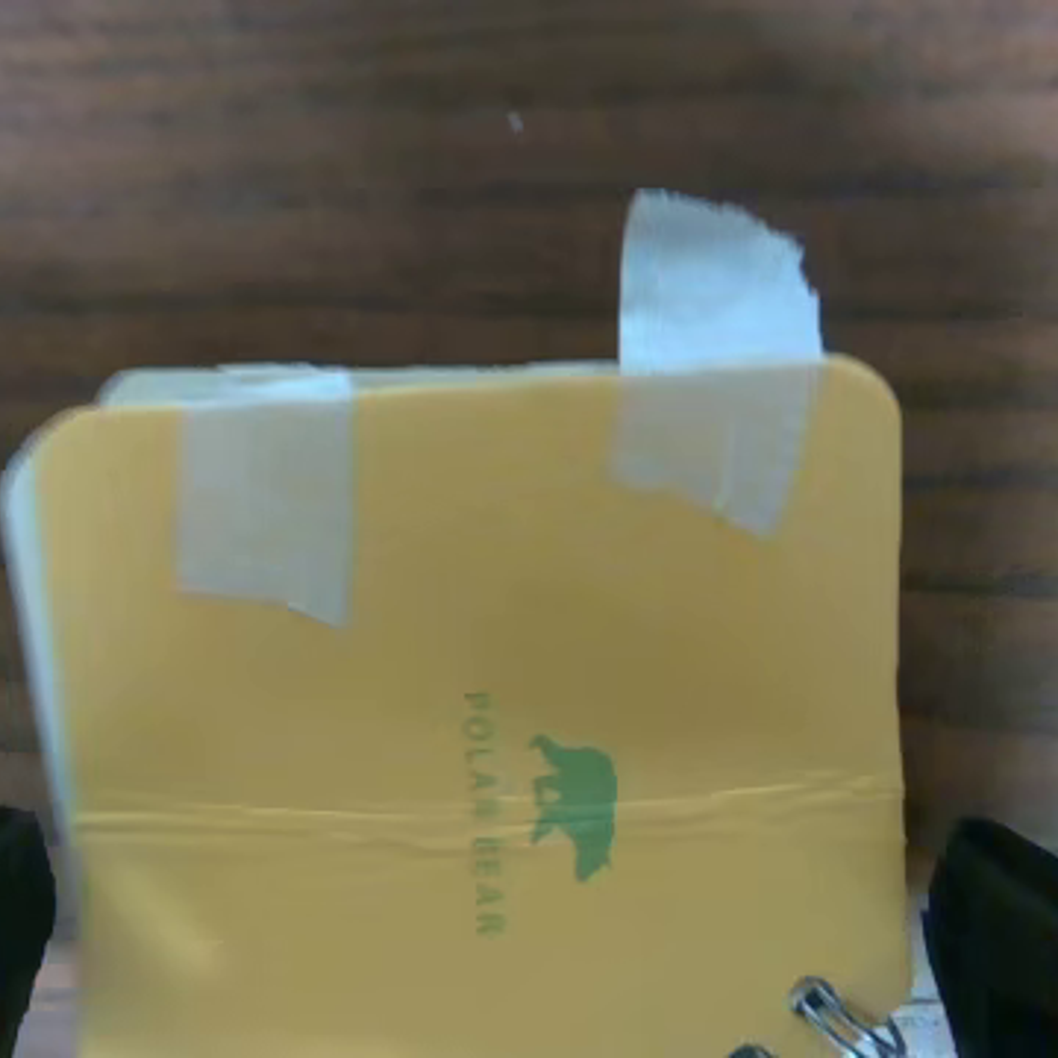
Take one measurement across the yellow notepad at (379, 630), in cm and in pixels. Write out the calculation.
Real size ≈ 8.1 cm
Edges: (21, 637), (896, 622)
Size in the image = √((896 − 21)² + (637 − 622)²) = 875 px
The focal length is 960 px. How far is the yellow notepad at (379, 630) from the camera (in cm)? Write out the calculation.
Depth = focal length × real size ÷ size in the image = 960 × 8.1 ÷ 875 = 8.9 cm
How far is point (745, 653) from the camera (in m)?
0.084
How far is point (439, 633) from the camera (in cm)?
8.6
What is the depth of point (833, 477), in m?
0.083
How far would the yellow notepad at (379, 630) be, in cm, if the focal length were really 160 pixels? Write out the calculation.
Depth = focal length × real size ÷ size in the image = 160 × 8.1 ÷ 875 = 1.5 cm
